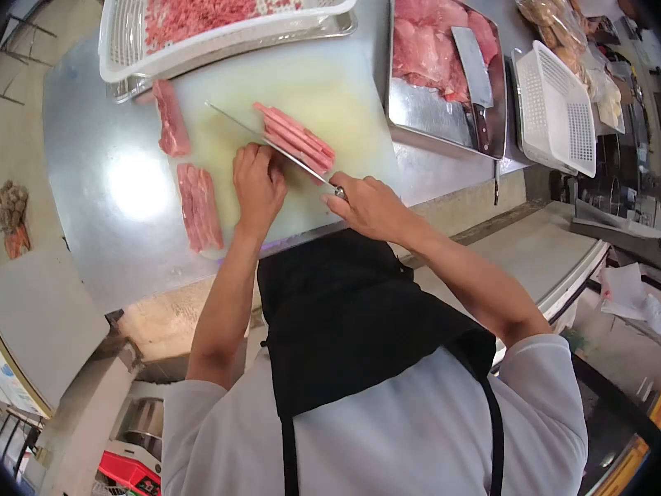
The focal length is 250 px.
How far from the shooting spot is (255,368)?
0.253 meters

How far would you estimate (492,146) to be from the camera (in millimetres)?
464

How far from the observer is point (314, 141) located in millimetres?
377

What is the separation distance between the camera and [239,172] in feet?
1.135

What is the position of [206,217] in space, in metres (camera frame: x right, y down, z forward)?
(-0.198, -0.049, 0.371)

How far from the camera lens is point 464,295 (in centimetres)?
30.7

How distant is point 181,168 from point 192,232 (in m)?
0.104

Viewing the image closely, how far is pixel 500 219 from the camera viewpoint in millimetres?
1508

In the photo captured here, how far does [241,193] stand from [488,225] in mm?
1642

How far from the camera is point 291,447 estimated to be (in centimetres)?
14.7

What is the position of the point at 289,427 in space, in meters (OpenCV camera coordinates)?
(-0.031, 0.143, 0.162)

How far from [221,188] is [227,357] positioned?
10.76 inches

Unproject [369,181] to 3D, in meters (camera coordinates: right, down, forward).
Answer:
(0.054, -0.091, 0.338)

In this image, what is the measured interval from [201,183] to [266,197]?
0.115m

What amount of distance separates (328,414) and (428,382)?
0.091 metres

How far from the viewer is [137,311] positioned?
124.8cm

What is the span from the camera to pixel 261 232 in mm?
372
